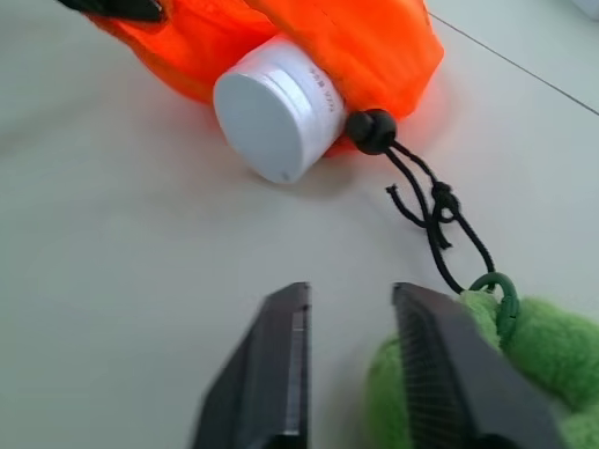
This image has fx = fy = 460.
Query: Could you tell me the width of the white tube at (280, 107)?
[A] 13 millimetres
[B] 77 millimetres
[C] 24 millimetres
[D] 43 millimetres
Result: D
